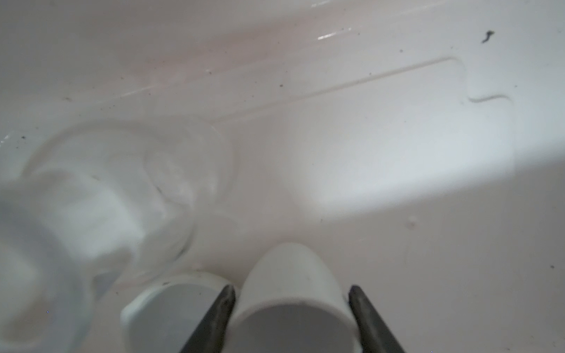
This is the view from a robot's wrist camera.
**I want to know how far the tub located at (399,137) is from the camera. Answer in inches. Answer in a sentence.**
In this image, the depth of the tub located at (399,137) is roughly 4 inches.

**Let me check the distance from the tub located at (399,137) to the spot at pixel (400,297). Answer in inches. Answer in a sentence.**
The tub located at (399,137) and the spot at pixel (400,297) sit about 3 inches from each other.

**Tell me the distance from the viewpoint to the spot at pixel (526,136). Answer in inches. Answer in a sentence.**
From the viewpoint of this photo, the spot at pixel (526,136) is 4 inches away.

